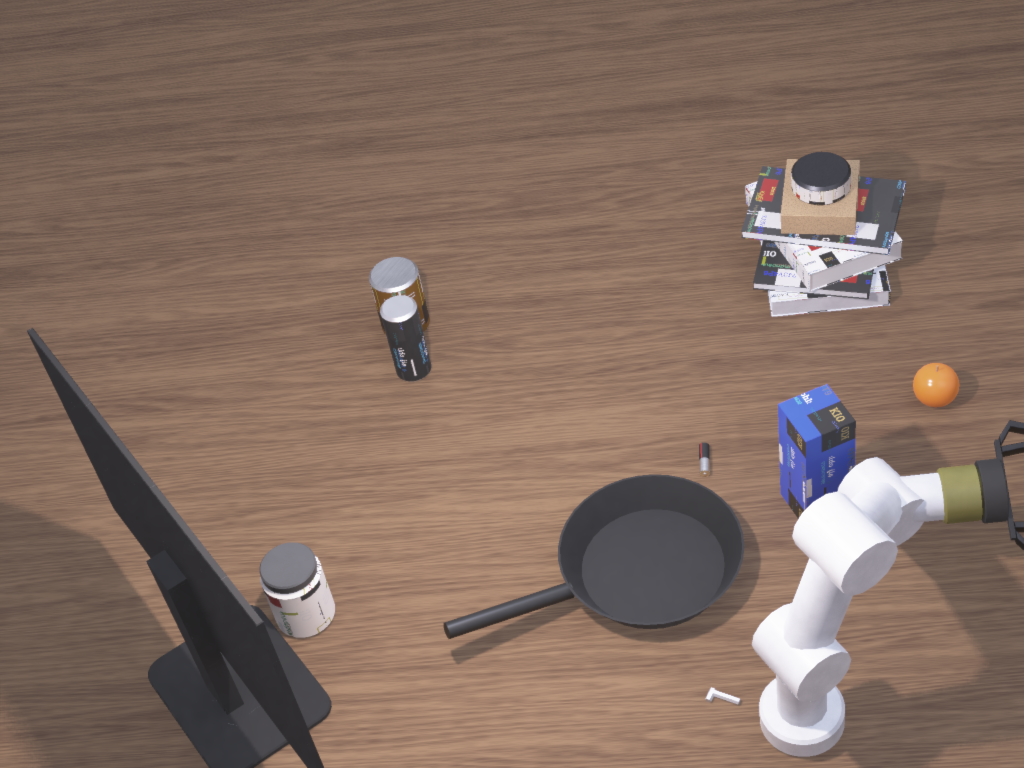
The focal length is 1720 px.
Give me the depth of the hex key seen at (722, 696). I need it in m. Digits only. 2.10
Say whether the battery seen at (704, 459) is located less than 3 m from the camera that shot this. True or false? true
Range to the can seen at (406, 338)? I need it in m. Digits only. 2.46
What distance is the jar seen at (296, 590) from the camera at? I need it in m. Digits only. 2.17
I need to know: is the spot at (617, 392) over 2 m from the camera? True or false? true
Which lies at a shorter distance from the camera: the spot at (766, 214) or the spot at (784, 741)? spot at (784, 741)
